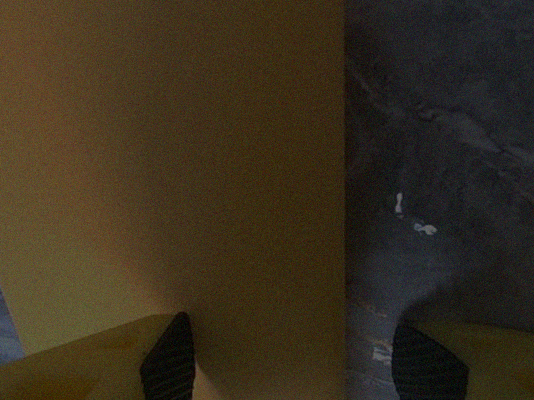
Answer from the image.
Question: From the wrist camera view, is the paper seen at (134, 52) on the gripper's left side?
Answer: Yep

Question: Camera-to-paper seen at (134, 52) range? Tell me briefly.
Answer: Maybe 3.2 inches.

